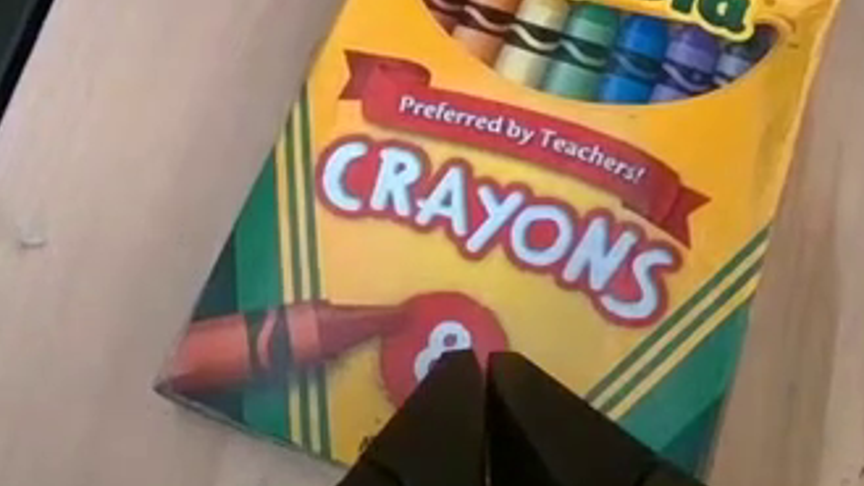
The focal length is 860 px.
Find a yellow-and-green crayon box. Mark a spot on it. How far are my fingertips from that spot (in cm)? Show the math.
Where the fingertips would meet: pixel (496, 382), depth ≈ 10.9 cm
Yellow-and-green crayon box: pixel (518, 185), depth ≈ 11.4 cm
Ahead = object depth − fingertip depth = 11.4 − 10.9 = 0.5 cm
Right of the fingertips ≈ 0.3 cm
Down from the fingertips ≈ -2.5 cm
Total distance = √(ahead² + right² + down²) = √(0.5² + 0.3² + (-2.5)²) = 2.6 cm
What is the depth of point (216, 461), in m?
0.114
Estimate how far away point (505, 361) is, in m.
0.102
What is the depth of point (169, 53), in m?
0.133
